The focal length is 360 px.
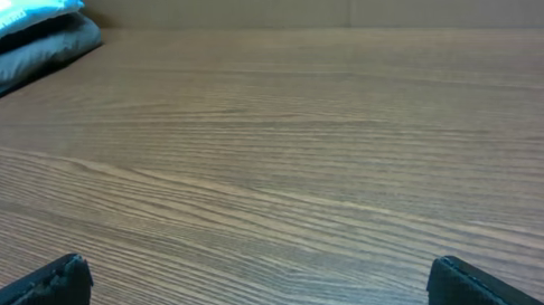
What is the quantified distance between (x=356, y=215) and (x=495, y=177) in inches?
4.91

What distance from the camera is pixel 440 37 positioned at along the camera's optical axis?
52.2 centimetres

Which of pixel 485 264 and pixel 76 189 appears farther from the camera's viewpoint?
pixel 76 189

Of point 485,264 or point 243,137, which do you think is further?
point 243,137

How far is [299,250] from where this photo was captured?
0.279 meters

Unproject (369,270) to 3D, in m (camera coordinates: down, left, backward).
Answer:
(0.083, -0.069, -0.260)

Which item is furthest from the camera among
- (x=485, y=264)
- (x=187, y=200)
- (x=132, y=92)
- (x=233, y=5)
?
(x=233, y=5)

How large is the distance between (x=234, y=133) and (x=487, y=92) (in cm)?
28.5

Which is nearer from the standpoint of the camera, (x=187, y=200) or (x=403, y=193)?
(x=403, y=193)

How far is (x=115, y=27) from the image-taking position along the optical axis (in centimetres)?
72.4

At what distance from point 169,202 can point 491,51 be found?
17.36 inches

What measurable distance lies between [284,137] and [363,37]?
0.263 m

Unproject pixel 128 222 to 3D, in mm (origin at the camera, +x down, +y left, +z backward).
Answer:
(63, 128, -320)

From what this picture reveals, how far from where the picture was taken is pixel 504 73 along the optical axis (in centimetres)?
43.3

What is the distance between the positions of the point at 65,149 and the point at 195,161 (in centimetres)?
17.2

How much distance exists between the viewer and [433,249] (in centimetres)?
26.8

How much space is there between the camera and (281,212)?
1.017 feet

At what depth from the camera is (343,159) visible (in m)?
0.351

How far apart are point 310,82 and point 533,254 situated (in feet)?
0.973

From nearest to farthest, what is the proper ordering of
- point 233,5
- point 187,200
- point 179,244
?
point 179,244, point 187,200, point 233,5

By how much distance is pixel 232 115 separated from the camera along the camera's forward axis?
430 mm

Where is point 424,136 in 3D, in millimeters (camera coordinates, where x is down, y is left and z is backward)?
(-16, -150, -362)

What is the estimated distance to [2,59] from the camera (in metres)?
0.528
